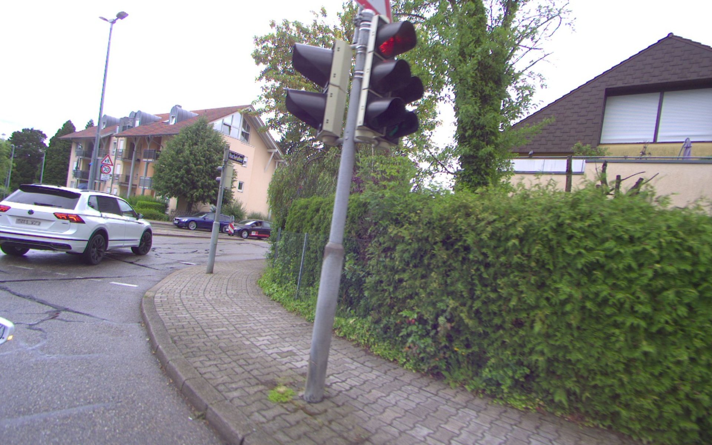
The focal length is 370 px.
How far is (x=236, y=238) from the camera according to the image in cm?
2254

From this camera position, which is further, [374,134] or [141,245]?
[141,245]

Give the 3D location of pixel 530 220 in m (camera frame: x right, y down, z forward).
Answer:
(1.62, -0.11, 3.43)

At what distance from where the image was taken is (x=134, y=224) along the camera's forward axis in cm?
1051

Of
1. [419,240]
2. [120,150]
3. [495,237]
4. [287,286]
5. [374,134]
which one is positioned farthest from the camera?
[120,150]

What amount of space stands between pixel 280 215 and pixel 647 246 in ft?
30.6

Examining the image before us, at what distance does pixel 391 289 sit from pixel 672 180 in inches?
424

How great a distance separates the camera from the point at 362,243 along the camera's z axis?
18.6 ft

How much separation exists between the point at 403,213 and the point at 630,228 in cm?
219

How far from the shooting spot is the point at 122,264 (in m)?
9.40

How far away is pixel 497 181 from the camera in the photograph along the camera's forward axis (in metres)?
6.54

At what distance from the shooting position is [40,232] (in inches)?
292

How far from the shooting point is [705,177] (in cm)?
1009

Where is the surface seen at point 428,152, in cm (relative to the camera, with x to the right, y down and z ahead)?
(118, -128, 612)

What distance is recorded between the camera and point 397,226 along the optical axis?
458 cm

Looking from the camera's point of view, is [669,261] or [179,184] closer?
[669,261]

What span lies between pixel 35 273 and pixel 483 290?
26.6ft

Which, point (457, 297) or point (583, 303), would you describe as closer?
point (583, 303)

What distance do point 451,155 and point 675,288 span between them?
386cm

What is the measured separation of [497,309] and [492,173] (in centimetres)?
323

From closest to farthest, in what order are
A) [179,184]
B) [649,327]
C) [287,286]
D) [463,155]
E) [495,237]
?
[649,327]
[495,237]
[463,155]
[287,286]
[179,184]

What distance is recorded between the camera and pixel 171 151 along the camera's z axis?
30.2m

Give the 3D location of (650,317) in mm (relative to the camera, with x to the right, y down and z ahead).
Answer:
(2351, 658, 2937)
